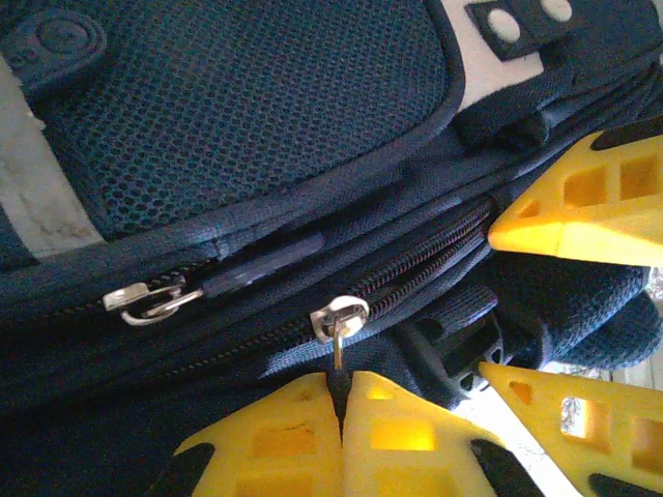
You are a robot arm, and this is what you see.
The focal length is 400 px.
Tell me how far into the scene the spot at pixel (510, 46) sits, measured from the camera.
Somewhere near 14.1 cm.
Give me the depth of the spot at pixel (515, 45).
About 14.2 cm.
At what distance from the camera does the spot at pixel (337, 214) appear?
The camera is 10.2 cm from the spot at pixel (337, 214).
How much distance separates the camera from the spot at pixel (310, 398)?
It's about 8.0 cm away.
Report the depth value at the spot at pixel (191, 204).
It's 8.3 cm away.
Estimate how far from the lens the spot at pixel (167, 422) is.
It's 8.6 cm away.
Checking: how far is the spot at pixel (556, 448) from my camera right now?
Roughly 9.4 cm from the viewpoint.
